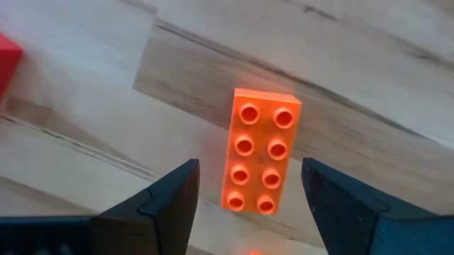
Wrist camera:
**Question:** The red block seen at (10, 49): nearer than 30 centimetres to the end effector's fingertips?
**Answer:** Yes

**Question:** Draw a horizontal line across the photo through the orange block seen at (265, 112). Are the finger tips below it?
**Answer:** Yes

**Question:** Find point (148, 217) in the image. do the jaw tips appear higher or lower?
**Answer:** Higher

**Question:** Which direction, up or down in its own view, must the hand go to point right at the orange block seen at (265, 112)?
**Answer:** Up

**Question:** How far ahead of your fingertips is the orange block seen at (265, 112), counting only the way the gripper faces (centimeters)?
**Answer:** About 0.6 centimetres

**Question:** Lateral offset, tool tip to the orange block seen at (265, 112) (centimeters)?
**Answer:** Right 0.5 centimetres

